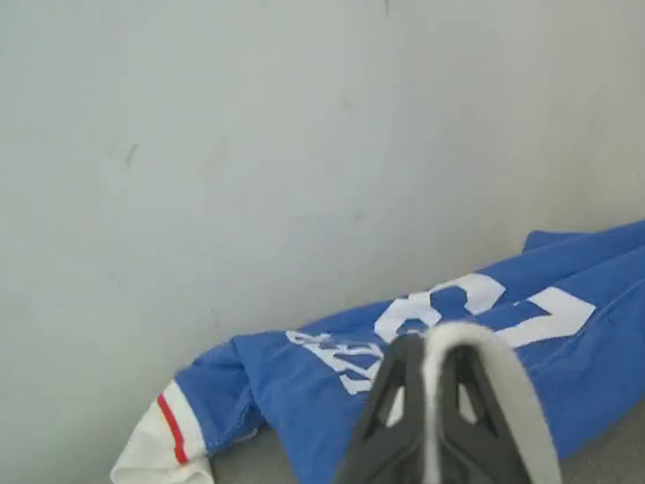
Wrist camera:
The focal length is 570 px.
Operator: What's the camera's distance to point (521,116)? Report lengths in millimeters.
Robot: 501 millimeters.
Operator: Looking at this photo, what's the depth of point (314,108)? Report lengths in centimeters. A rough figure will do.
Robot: Depth: 41 centimeters.
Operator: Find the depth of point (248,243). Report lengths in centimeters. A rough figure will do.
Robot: Around 43 centimeters.
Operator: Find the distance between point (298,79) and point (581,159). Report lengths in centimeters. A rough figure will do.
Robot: Around 33 centimeters.
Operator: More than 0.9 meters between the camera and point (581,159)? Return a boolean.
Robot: False
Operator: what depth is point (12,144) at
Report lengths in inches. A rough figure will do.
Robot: I'd estimate 13 inches.
